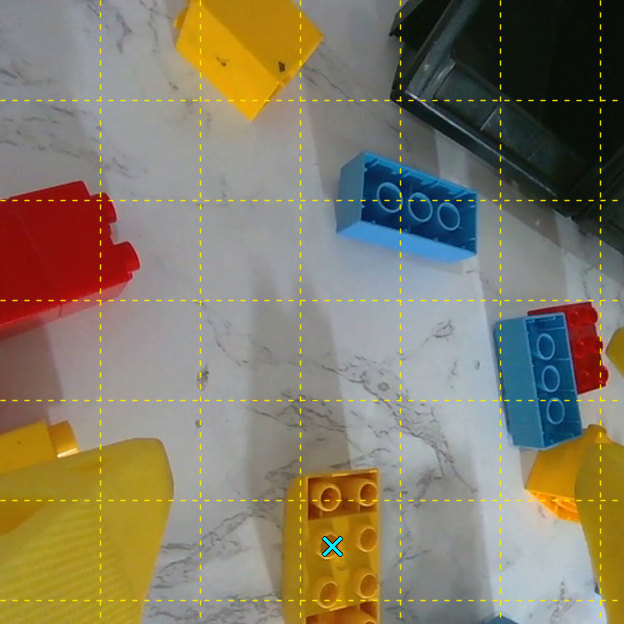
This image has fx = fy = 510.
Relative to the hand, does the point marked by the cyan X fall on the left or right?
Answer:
Left
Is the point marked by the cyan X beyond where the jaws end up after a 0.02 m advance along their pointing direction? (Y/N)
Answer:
Y
